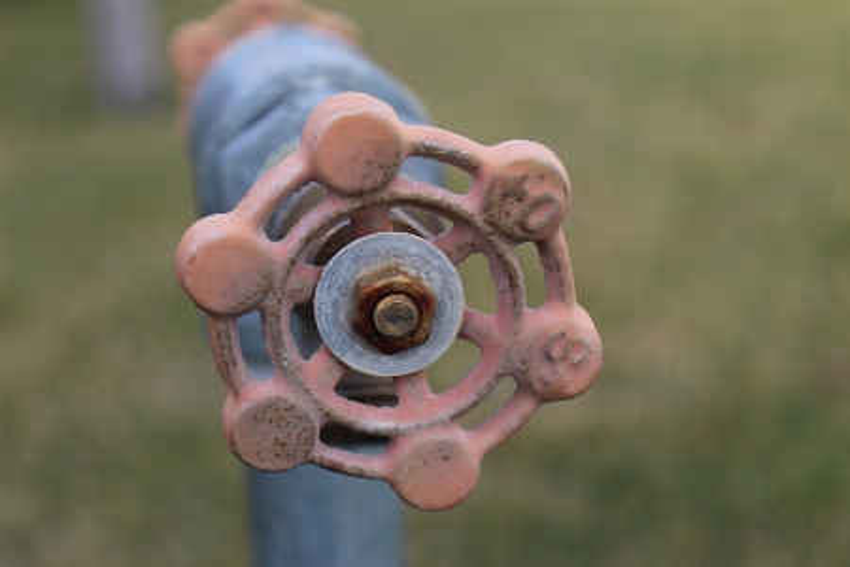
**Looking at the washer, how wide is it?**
0.9 inches

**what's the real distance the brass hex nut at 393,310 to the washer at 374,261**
0.3 inches

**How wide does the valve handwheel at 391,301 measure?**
2.6 inches

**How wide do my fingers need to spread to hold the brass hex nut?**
0.5 inches

